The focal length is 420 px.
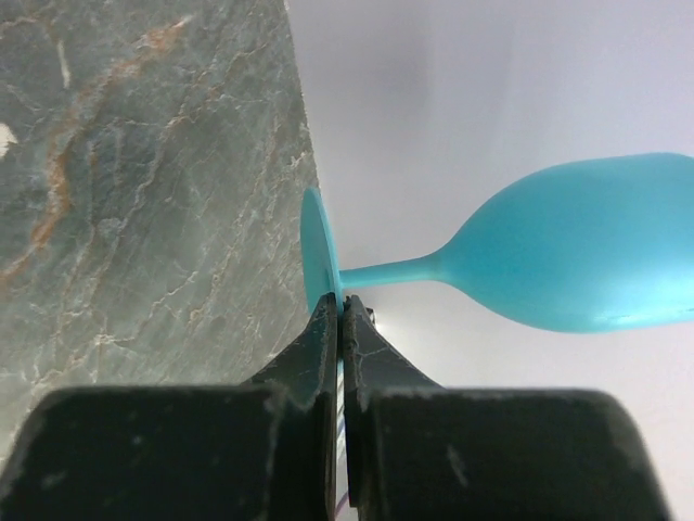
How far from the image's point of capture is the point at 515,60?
10.54 inches

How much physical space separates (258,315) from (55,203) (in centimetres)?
15.0

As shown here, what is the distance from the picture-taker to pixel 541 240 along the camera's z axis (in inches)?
5.19

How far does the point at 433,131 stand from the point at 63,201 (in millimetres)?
248

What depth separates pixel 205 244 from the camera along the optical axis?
0.735 ft

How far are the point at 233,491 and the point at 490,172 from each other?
1.065ft

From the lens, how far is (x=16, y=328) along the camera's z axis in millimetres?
145

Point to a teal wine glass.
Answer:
(586, 255)

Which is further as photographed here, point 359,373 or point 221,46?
point 221,46

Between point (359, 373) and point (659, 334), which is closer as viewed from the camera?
point (359, 373)

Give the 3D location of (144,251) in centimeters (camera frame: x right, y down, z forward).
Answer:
(-9.1, -0.5, 18.9)

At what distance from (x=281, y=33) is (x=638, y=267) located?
231mm

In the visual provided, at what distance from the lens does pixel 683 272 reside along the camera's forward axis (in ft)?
0.400

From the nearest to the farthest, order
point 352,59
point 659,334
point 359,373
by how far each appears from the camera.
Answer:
point 359,373 < point 352,59 < point 659,334

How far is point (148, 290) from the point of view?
194 mm

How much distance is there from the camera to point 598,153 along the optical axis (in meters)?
0.283

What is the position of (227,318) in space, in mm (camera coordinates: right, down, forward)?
(-71, 34, 251)

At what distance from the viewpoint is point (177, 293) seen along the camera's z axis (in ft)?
0.694
